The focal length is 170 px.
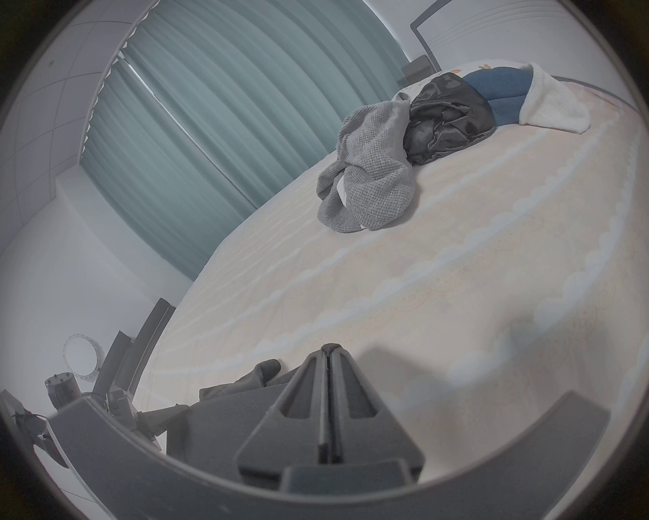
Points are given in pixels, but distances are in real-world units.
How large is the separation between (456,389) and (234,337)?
0.265 m

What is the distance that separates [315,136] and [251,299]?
1.314 meters

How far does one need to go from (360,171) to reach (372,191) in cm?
4.2

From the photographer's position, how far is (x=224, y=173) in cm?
127.8

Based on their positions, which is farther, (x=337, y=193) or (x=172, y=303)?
(x=172, y=303)

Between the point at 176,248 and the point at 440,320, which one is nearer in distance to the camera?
the point at 440,320

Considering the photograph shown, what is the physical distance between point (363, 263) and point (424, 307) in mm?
77

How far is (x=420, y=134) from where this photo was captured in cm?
20.6

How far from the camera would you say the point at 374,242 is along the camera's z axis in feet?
0.604

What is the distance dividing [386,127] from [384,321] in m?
0.219

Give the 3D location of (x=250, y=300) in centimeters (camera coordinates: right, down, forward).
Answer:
(-12.1, 6.5, 27.2)

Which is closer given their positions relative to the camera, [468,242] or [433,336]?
[433,336]

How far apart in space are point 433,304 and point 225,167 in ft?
5.464

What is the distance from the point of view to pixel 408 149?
22.6 cm

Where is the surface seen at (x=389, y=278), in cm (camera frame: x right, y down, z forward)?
(5.4, 1.5, 14.2)

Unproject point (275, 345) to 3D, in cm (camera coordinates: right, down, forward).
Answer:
(-5.1, 8.8, 16.8)

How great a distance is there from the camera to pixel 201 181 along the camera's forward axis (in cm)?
129.6

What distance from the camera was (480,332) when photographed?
7.4 centimetres

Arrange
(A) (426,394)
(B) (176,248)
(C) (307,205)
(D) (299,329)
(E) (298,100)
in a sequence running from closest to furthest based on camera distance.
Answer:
(A) (426,394) → (D) (299,329) → (C) (307,205) → (E) (298,100) → (B) (176,248)

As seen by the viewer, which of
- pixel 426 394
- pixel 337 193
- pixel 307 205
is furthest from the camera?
pixel 307 205

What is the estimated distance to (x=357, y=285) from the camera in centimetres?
15.8

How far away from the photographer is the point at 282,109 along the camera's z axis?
3.275ft

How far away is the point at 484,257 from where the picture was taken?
0.321 feet
